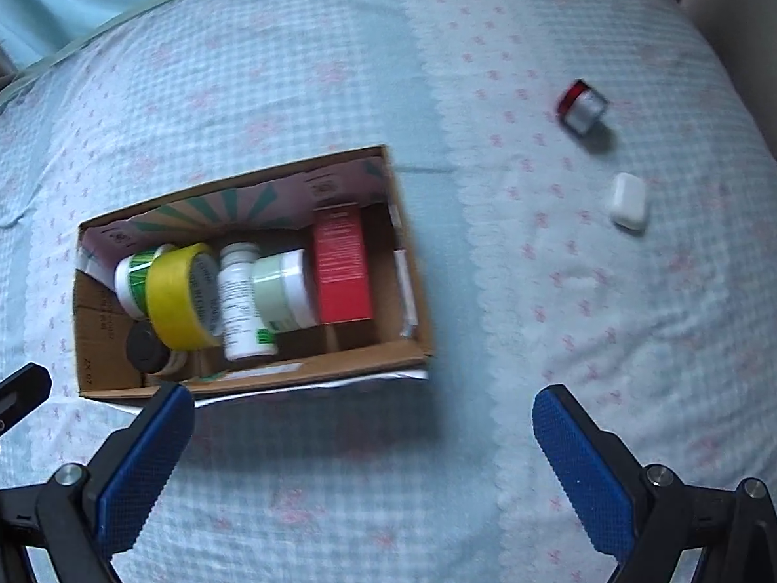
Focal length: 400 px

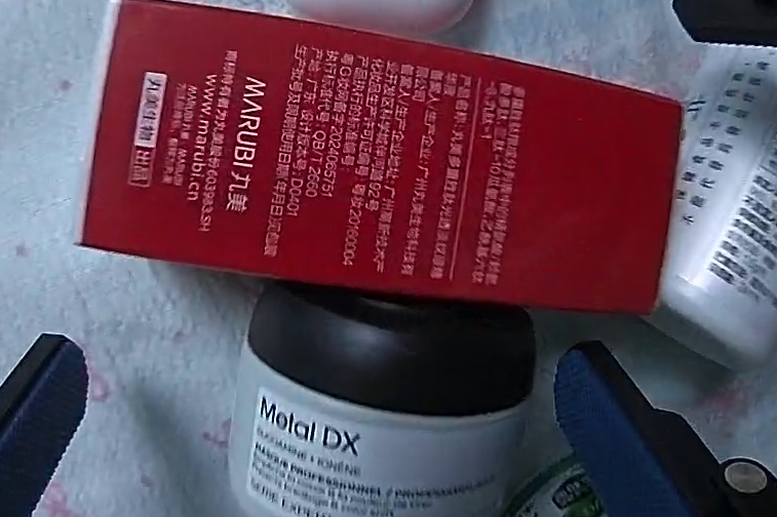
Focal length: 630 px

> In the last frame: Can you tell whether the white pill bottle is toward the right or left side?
right
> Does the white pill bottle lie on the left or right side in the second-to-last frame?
left
